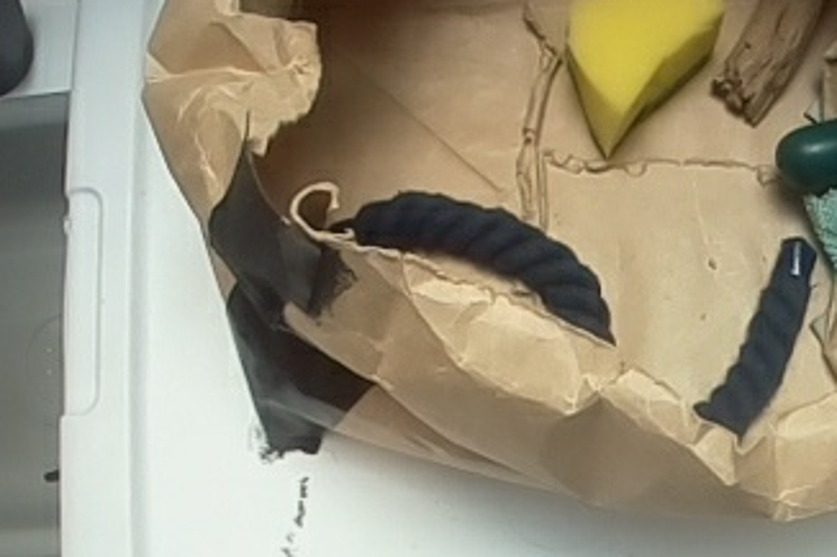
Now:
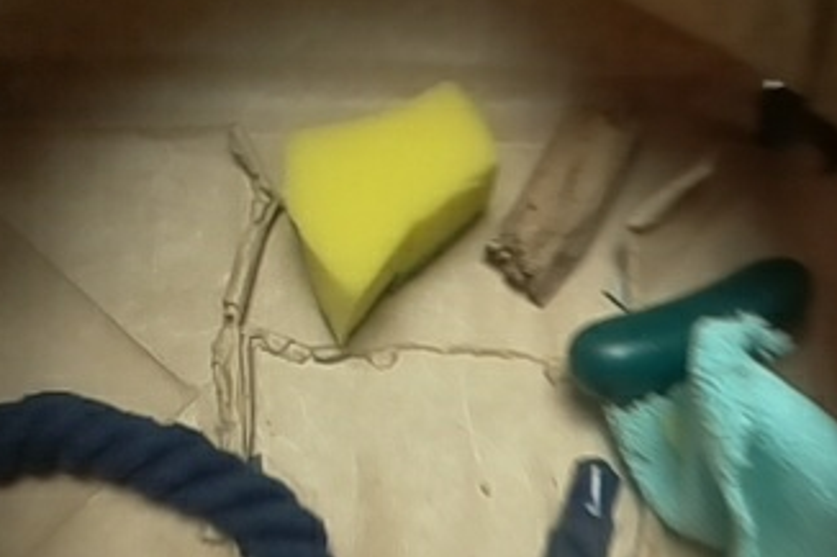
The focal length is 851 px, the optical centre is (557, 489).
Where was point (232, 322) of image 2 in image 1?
[530, 143]
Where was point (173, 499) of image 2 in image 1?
[498, 260]
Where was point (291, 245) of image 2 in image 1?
[568, 87]
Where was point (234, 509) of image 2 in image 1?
[541, 264]
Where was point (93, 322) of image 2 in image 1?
[434, 147]
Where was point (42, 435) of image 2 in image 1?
[410, 218]
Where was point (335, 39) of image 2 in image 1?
out of view
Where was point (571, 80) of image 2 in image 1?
out of view
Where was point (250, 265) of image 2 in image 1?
[541, 102]
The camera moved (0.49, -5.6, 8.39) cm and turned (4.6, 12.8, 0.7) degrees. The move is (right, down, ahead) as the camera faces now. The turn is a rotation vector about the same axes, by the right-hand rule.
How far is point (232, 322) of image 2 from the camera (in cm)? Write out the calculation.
Match in image 1: (530, 143)
Lens distortion: small
Corrected for the turn = (530, 143) rotated by (-4.6, -12.8, -0.7) degrees = (335, 212)
Parallax in y = 212 - 322 = -110 px
Pixels from centre = 212 - 489 = -277 px
Depth = (focal length * move down - pixels from centre * move ahead) / parallax = (851 * (-5.6) - (-277) * 8.39) / (-110) = (-4765.6 - (-2324.03)) / (-110) = -2441.57 / (-110) = 22.2 cm
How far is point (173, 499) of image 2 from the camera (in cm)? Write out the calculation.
Match in image 1: (498, 260)
Lens distortion: small
Corrected for the turn = (498, 260) rotated by (-4.6, -12.8, -0.7) degrees = (301, 326)
Parallax in y = 326 - 499 = -173 px
Pixels from centre = 326 - 489 = -163 px
Depth = (focal length * move down - pixels from centre * move ahead) / parallax = (851 * (-5.6) - (-163) * 8.39) / (-173) = (-4765.6 - (-1367.57)) / (-173) = -3398.03 / (-173) = 19.6 cm
